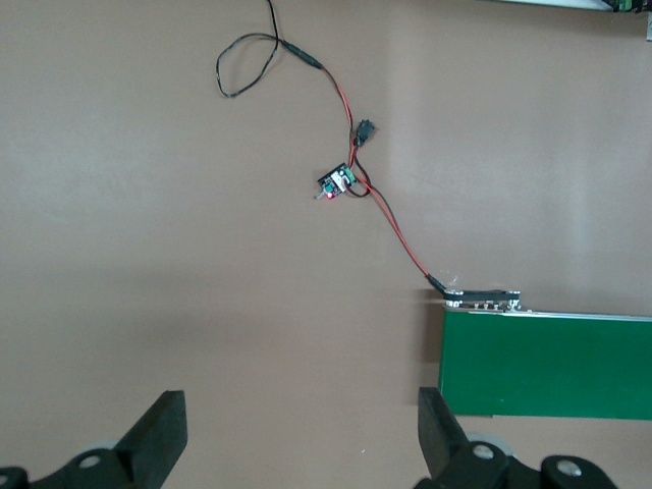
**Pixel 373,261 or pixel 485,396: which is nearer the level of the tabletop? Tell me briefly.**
Of pixel 373,261 and pixel 485,396, pixel 373,261 is lower.

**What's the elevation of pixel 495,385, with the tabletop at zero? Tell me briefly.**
Relative to the tabletop, the height of pixel 495,385 is 6.9 cm.

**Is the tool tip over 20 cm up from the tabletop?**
yes

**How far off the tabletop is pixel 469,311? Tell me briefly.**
Pixel 469,311 is 6.8 cm above the tabletop.

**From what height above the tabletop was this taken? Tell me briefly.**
The lens's height over the tabletop is 60.5 cm.

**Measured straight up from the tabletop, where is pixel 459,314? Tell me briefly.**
Measured up from the tabletop, pixel 459,314 is at 6.8 cm.

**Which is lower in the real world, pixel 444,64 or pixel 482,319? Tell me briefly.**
The one that's lower is pixel 444,64.

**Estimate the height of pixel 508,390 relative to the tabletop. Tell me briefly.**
Measured up from the tabletop, pixel 508,390 is at 7.0 cm.

